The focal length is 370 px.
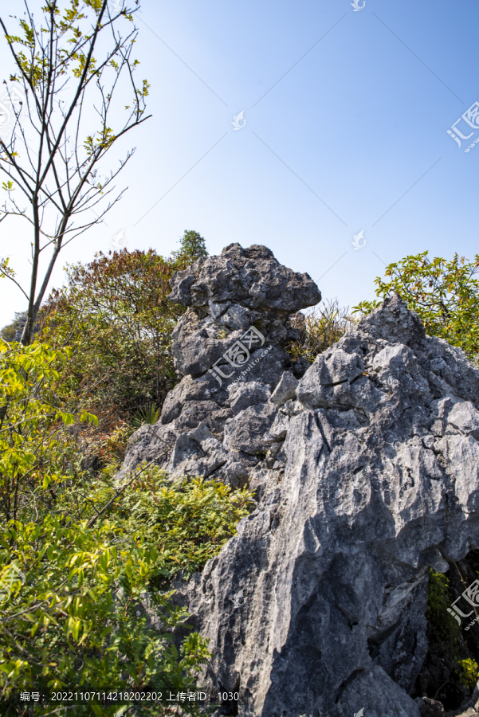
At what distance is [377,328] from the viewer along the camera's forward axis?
456cm

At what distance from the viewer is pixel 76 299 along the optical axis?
10.2m

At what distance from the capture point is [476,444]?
327cm

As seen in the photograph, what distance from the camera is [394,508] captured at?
10.6 ft

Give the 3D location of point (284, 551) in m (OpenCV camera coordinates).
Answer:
(0.40, 1.71, 3.30)

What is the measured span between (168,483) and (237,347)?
8.44 ft

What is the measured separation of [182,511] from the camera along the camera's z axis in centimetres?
406

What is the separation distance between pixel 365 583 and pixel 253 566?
0.97 m

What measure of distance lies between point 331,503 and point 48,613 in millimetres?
2271

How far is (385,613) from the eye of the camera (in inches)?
126

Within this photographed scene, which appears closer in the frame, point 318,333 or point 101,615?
point 101,615

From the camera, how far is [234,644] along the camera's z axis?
3.18 meters

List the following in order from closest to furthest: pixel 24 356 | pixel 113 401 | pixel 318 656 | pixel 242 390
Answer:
pixel 24 356
pixel 318 656
pixel 242 390
pixel 113 401

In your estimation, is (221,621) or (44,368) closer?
(44,368)

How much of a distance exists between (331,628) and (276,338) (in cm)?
454

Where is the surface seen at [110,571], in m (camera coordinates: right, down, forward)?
(-0.86, 1.42, 2.48)

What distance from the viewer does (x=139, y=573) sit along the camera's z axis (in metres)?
2.58

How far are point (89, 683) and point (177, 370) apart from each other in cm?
519

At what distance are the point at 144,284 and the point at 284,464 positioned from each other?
24.1 feet

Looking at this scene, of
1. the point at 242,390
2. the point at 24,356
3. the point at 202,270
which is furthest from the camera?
the point at 202,270

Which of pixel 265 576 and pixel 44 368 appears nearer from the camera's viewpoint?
pixel 44 368

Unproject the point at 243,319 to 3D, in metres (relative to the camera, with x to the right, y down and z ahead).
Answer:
(0.07, -0.70, 6.64)

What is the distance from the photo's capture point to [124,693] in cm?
240
